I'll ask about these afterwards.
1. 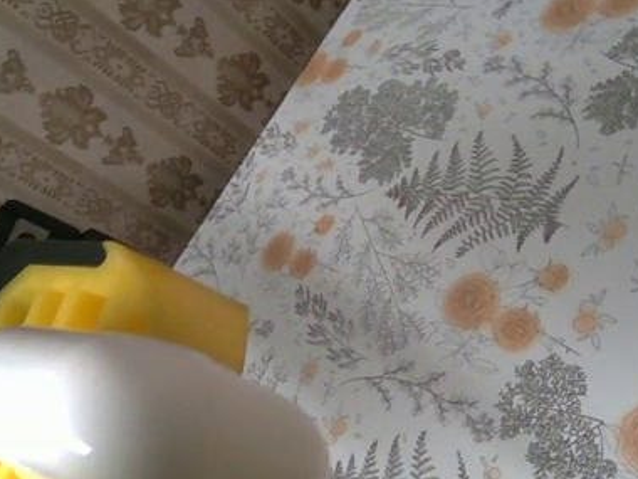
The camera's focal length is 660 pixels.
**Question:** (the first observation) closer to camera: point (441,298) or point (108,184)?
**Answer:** point (441,298)

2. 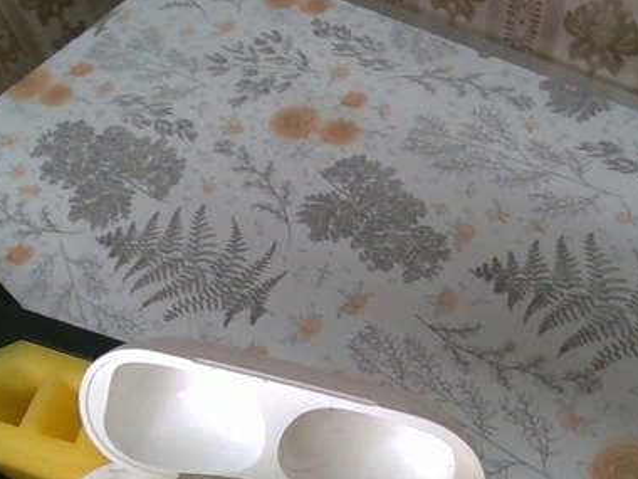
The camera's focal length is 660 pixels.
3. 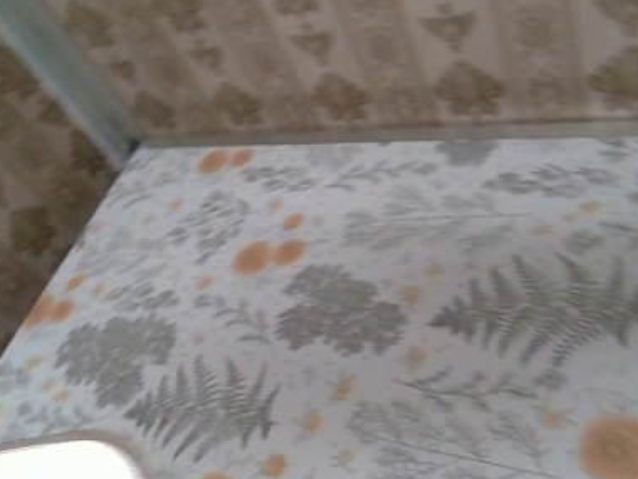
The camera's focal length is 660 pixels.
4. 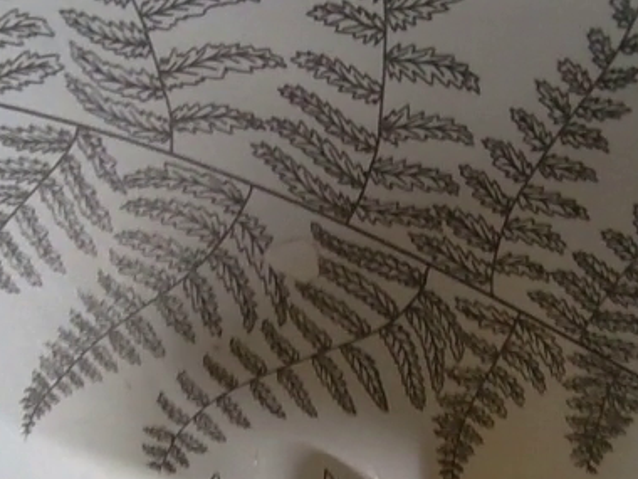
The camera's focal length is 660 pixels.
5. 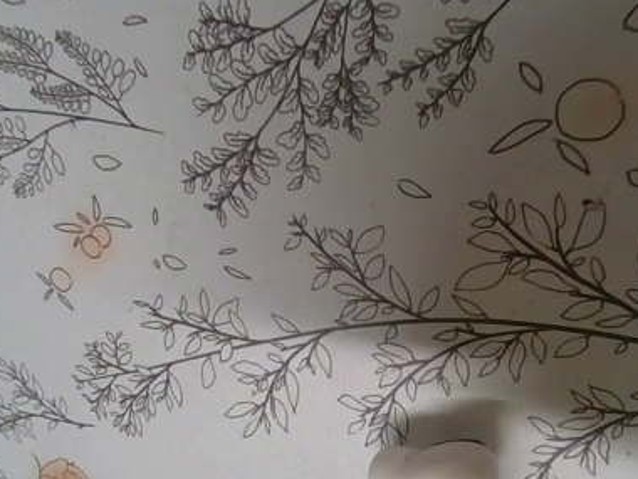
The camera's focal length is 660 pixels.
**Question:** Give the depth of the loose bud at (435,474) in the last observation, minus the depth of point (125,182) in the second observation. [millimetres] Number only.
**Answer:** -442

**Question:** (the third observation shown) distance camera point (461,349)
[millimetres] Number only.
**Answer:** 493

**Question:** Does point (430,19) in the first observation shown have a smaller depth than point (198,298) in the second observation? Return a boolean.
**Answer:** False

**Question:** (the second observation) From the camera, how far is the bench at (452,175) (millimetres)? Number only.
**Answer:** 516

